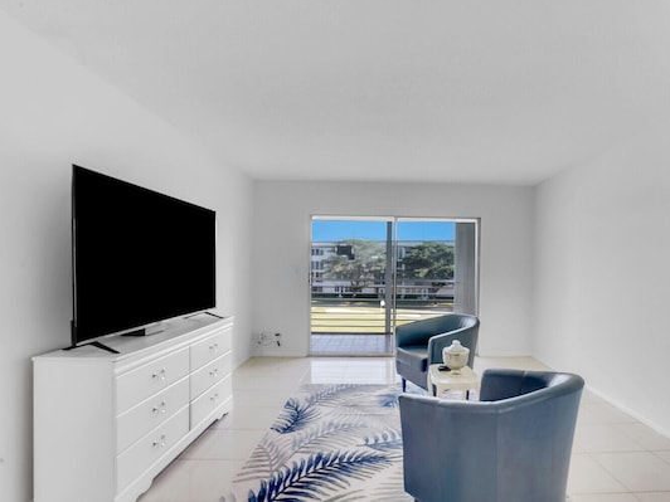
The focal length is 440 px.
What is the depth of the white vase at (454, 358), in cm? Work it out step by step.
Endpoints: (456, 339), (456, 372)
True span ≈ 25.4 cm
Span in pixels = 372 − 339 = 33 px
Distance = focal length × true span / span in pixels = 440 × 25.4 / 33 = 338.7 cm
